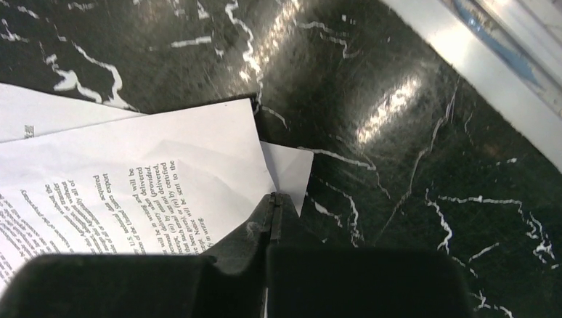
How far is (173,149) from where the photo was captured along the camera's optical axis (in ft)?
0.482

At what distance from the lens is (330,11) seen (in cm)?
12.1

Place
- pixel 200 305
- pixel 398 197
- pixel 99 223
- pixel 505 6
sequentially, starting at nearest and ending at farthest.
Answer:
pixel 200 305 → pixel 505 6 → pixel 398 197 → pixel 99 223

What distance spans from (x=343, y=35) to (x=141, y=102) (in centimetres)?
9.2

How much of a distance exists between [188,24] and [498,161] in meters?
0.143

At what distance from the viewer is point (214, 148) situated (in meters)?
0.144

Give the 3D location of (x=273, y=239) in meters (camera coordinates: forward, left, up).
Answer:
(0.088, 0.002, -0.023)

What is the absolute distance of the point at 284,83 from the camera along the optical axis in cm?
13.2

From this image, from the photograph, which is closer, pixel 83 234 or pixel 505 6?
pixel 505 6

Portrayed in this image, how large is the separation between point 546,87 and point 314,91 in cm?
9.3

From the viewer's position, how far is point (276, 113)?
5.40 inches

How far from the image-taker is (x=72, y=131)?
0.496 feet

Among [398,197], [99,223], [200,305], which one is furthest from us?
[99,223]

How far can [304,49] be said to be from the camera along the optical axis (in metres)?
0.127

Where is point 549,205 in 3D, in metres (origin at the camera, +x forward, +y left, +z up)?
(0.137, -0.122, -0.021)

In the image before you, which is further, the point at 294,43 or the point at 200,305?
the point at 294,43

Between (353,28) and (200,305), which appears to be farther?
(353,28)

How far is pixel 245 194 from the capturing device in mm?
150

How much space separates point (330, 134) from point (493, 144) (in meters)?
0.069

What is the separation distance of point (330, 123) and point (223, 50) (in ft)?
0.176

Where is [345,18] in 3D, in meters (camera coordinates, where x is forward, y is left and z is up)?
(0.121, -0.025, 0.054)

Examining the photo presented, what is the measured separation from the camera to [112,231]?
16.8 cm

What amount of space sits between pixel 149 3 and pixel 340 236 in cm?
13.3
